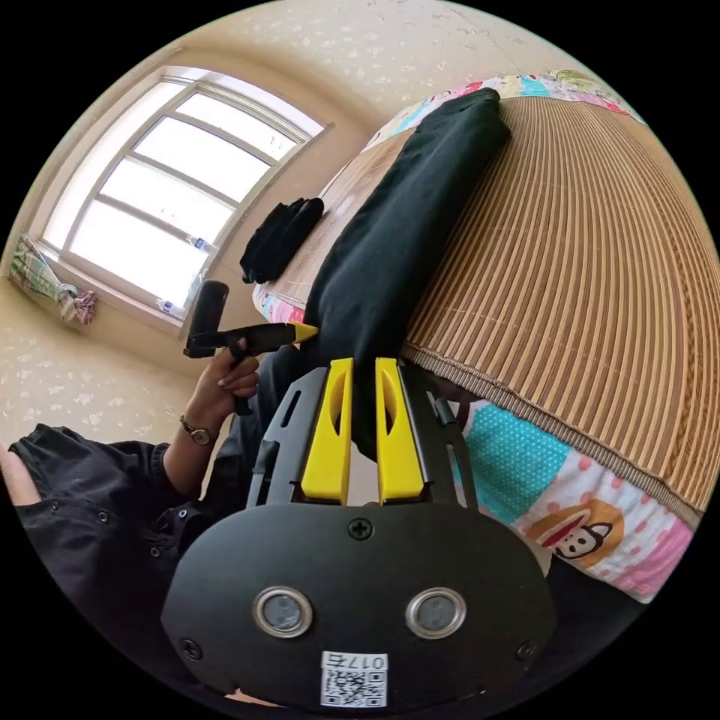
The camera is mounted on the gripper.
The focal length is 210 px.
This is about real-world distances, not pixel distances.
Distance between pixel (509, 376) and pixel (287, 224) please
0.725 metres.
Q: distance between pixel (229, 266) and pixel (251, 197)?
0.483 metres.
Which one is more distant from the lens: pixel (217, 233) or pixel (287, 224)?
Pixel (217, 233).
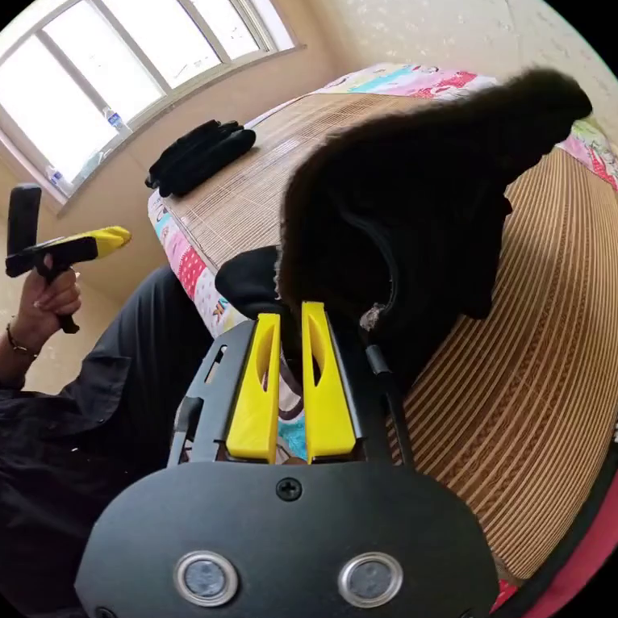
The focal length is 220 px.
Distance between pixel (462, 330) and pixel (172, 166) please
0.750 metres.
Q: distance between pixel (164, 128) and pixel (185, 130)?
0.121 metres.
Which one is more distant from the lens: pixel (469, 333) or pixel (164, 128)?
Pixel (164, 128).
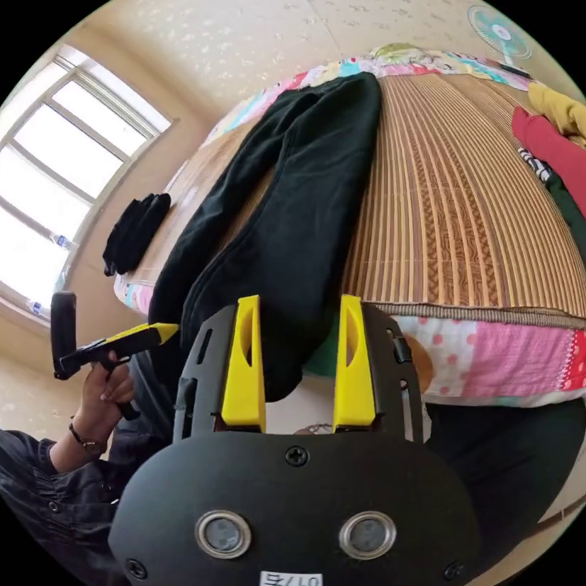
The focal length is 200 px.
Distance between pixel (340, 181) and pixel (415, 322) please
0.172 metres.
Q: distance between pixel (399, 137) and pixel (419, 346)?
0.298 metres.
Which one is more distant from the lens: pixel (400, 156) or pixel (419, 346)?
Pixel (400, 156).
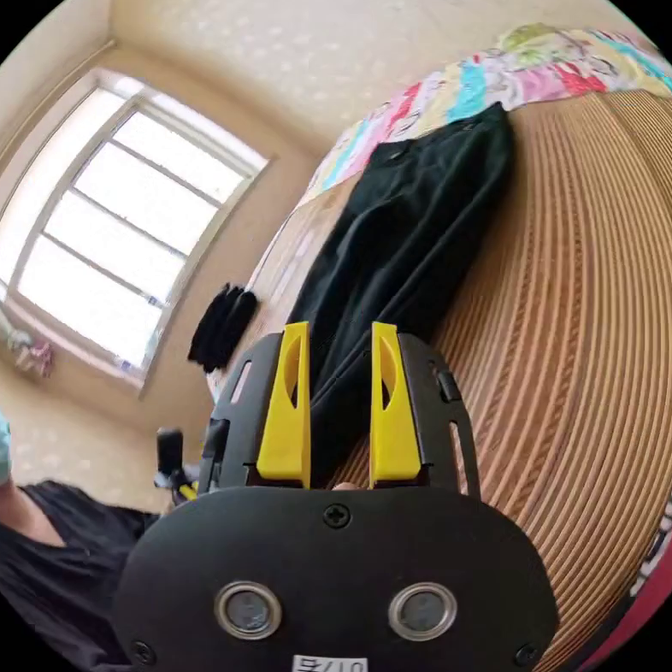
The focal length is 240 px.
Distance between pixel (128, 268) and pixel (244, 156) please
1.118 metres.
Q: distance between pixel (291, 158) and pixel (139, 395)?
1.937 metres.
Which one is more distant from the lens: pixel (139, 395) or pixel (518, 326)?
Pixel (139, 395).
